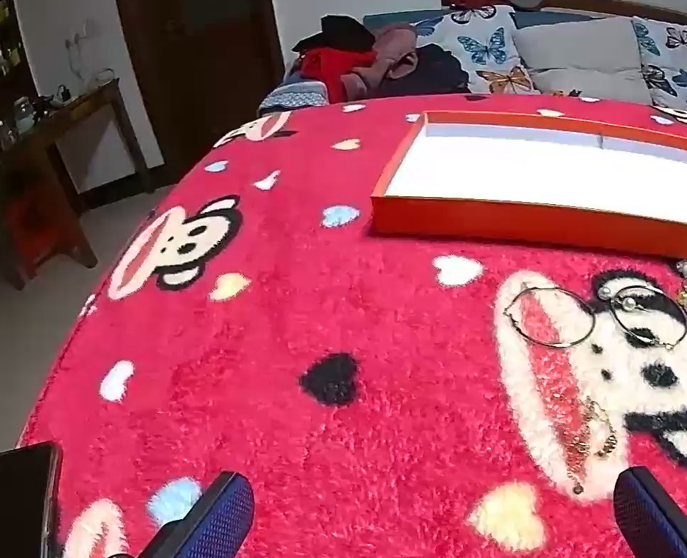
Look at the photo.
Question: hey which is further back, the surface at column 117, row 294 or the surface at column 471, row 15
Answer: the surface at column 471, row 15

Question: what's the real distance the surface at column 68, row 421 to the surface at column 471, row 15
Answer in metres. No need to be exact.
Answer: approx. 1.92 meters

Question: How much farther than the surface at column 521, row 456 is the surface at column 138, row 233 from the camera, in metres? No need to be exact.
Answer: approx. 0.26 meters

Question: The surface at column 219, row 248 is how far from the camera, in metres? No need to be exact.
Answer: approx. 0.35 meters

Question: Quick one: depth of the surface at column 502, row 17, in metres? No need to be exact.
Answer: approx. 1.52 meters

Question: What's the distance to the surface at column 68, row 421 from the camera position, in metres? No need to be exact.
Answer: approx. 0.24 meters

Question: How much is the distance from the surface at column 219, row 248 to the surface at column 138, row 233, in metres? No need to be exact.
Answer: approx. 0.14 meters

